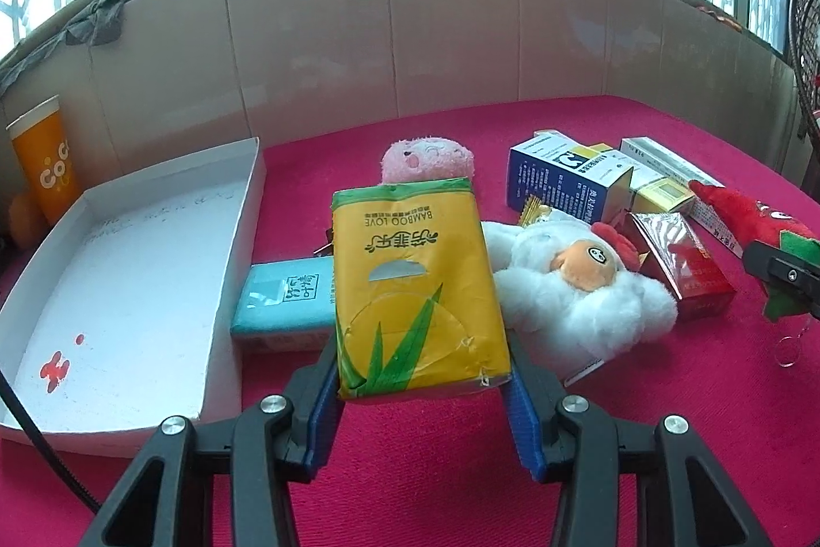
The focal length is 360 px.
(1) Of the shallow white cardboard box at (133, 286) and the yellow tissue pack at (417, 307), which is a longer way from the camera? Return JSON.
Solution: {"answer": "shallow white cardboard box"}
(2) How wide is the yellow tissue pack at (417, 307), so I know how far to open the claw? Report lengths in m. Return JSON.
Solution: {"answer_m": 0.049}
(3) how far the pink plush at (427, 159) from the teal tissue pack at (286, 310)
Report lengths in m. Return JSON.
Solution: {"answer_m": 0.153}
